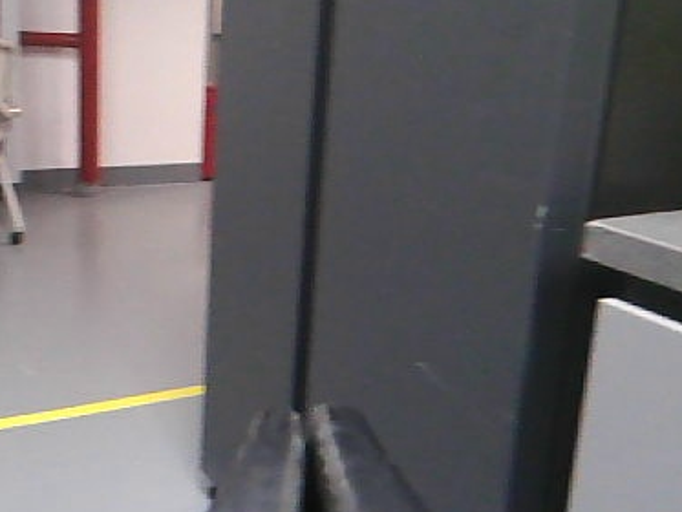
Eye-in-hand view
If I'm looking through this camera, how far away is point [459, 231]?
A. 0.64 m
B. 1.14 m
B. 1.14 m
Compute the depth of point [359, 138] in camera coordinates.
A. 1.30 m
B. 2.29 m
A. 1.30 m
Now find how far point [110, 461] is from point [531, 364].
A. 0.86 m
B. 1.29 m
B. 1.29 m
